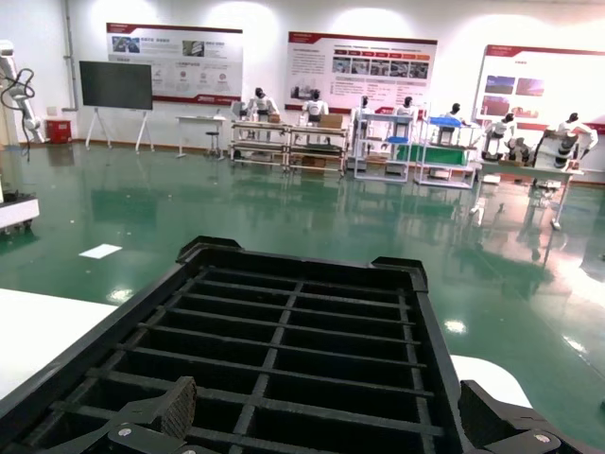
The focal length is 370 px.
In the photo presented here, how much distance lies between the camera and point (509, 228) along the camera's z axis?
422.1 cm

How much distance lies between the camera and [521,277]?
2860 mm

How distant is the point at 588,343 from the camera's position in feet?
6.587

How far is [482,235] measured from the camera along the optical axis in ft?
12.746

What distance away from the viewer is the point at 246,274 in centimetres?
53.6

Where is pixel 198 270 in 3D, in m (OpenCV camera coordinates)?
(-0.154, 0.059, 0.536)

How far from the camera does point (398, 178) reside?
6.347 metres

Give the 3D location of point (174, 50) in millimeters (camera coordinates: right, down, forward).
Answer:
(-2544, -3497, 7185)

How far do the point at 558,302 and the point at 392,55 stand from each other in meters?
5.106

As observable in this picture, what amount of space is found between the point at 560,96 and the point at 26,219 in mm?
7283

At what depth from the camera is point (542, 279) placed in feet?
9.414

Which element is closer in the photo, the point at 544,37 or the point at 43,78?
the point at 544,37

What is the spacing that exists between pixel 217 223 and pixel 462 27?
17.117 feet

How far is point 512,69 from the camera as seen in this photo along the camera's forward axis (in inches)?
232.30

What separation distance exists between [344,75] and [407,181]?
217.6cm

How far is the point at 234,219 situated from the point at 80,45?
6.221 metres

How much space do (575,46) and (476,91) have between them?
1537 mm

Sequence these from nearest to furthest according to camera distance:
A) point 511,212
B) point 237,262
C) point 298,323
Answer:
point 298,323, point 237,262, point 511,212

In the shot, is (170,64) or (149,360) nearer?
(149,360)

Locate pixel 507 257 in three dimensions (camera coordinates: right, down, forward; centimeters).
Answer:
(181.5, 25.3, 329.8)

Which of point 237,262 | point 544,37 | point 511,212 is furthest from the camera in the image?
point 544,37

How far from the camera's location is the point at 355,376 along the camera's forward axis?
0.362 metres
